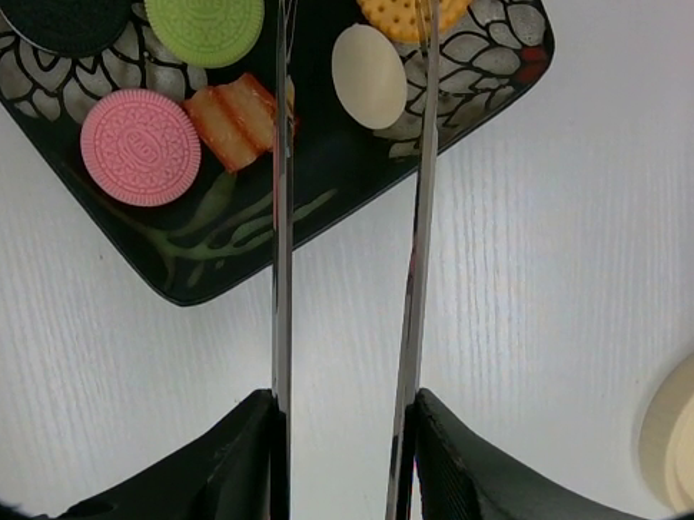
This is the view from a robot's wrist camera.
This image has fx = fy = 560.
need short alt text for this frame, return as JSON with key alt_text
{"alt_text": "Wrist-camera view of a gripper over a dark patterned plate holding cookies and other food items on a white surface"}
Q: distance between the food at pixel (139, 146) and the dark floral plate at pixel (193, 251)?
About 0.044 meters.
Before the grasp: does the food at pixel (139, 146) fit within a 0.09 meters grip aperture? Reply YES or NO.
YES.
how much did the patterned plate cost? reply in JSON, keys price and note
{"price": null, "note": "Can't tell the plate's price from a photo."}
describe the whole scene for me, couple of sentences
A dark plate with a leaf and petal pattern sits on a white wood-grain surface, holding round cookies in several colours, a reddish-brown striped piece and a pale oval item. Two thin metallic gripper fingers reach up over it from black mounts at the bottom. Part of a round cream-coloured object shows at the right edge.
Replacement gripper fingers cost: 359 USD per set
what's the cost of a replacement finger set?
A replacement finger set costs 359 USD.
